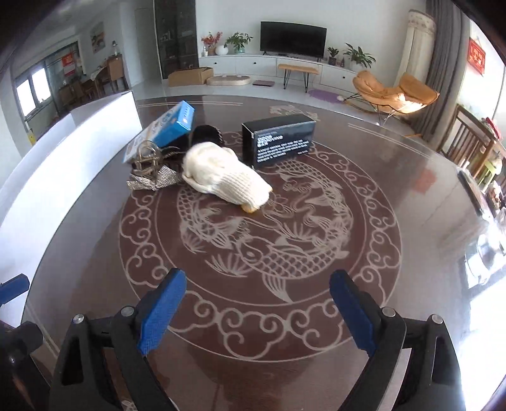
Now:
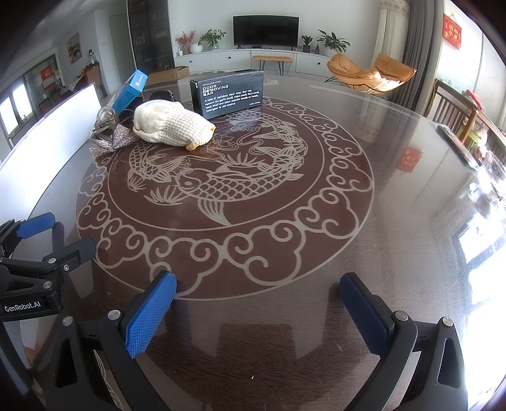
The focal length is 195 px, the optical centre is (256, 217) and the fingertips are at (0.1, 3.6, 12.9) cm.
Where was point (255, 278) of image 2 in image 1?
[309, 345]
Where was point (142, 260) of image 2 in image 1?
[214, 328]
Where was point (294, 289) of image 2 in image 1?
[337, 352]
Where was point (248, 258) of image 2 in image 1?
[305, 330]
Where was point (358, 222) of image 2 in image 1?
[384, 298]
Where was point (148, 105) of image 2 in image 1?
[200, 153]
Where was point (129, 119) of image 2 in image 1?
[174, 156]
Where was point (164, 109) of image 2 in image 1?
[220, 163]
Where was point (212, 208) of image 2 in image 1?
[276, 285]
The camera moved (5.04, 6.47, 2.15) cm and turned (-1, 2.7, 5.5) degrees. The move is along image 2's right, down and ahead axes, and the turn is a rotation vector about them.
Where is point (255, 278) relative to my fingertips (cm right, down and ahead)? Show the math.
Match in image 1: (309, 345)
Lens distortion: too large to triangulate
Depth by eye ~ 11.9 cm
Right of the camera = (x - centre x) * depth / focal length = (255 - 256) * 11.9 / 195 = -0.1 cm
Down from the camera = (y - centre y) * depth / focal length = (278 - 217) * 11.9 / 195 = 3.7 cm
Offset = (right, down, depth) - fingertips = (-0.1, 3.7, 11.9) - (0.1, 3.6, 12.9) = (-0.2, 0.1, -1.0) cm
Between the fingers? yes
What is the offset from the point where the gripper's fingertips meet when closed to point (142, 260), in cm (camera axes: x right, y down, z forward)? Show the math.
Match in image 1: (214, 328)
Lens distortion: too large to triangulate
Depth by eye ~ 12.4 cm
Right of the camera ~ -8.4 cm
Down from the camera ~ 3.2 cm
Offset = (right, down, depth) - fingertips = (-8.4, 3.2, 12.4) - (0.1, 3.6, 12.9) = (-8.5, -0.4, -0.5) cm
Between the fingers? no
